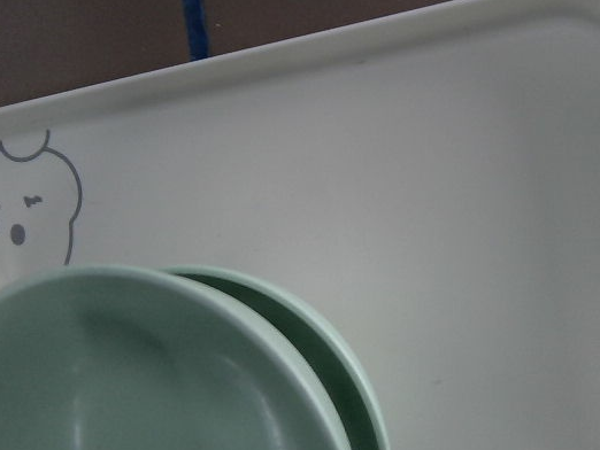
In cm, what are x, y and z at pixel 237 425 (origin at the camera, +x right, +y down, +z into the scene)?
(-2.1, 6.9, 18.5)

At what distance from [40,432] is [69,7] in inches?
7.62

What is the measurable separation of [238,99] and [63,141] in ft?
0.30

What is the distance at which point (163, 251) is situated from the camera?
0.802 ft

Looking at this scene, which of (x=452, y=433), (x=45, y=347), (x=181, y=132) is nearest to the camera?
(x=45, y=347)

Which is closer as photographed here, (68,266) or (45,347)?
(45,347)

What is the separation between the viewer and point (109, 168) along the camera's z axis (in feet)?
0.83

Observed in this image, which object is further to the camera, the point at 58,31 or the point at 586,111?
the point at 58,31

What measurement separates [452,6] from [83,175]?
182 millimetres

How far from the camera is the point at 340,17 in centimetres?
22.2

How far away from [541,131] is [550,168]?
0.047 feet

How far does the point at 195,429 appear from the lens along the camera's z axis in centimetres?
18.8

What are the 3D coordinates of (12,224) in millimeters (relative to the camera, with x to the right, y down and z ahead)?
(-144, 0, 267)

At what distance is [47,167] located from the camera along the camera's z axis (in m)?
0.26

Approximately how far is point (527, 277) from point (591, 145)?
5.5 centimetres

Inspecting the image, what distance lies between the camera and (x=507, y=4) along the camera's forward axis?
0.20 metres

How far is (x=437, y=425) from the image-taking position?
0.21m

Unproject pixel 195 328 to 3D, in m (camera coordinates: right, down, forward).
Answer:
(-0.035, 0.035, 0.181)

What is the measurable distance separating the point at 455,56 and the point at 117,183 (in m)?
0.16

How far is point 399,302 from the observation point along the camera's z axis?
21.6 cm

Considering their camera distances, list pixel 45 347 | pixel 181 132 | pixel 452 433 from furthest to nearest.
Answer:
pixel 181 132 → pixel 452 433 → pixel 45 347

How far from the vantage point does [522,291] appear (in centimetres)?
20.3

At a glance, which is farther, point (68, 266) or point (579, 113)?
point (68, 266)
